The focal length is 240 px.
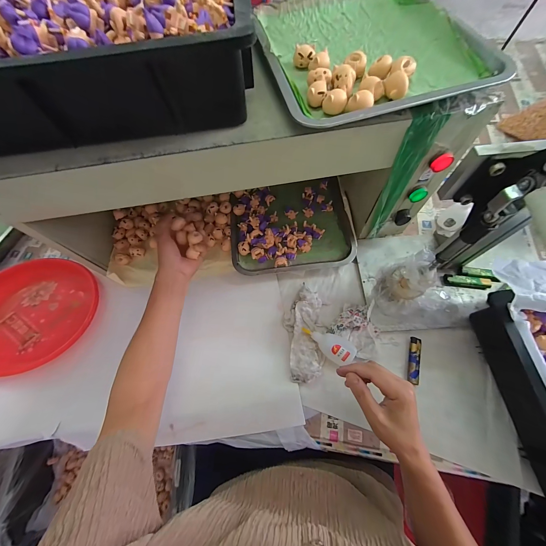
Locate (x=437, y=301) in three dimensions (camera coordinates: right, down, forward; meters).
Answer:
(0.310, 0.054, 0.444)

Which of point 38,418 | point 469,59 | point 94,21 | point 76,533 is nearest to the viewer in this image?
point 76,533

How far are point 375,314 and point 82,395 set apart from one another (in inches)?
22.94

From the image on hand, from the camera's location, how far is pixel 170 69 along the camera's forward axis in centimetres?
22.1

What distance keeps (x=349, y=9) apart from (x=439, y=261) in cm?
42.9

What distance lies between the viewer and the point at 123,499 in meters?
0.225

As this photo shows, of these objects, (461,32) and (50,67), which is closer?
(50,67)

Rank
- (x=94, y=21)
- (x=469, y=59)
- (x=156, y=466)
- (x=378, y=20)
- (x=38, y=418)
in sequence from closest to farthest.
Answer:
(x=94, y=21)
(x=469, y=59)
(x=378, y=20)
(x=38, y=418)
(x=156, y=466)

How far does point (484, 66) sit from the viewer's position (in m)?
0.285

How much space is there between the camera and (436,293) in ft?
1.426

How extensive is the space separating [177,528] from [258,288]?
1.152 feet

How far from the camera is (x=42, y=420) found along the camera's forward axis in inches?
16.37

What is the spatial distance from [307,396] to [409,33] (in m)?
0.584

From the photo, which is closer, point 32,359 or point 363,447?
point 363,447

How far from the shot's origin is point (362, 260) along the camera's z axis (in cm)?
50.1

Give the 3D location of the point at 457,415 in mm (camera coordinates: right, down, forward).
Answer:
(307, 238, 392)

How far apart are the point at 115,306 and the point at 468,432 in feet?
2.242

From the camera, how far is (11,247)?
56.3 centimetres

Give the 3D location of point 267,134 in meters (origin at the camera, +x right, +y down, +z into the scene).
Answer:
(-0.006, -0.168, 0.286)

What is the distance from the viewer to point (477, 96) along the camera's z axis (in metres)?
0.281

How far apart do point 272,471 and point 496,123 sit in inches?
38.15

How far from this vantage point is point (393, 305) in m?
0.447

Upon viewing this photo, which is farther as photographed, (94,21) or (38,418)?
(38,418)
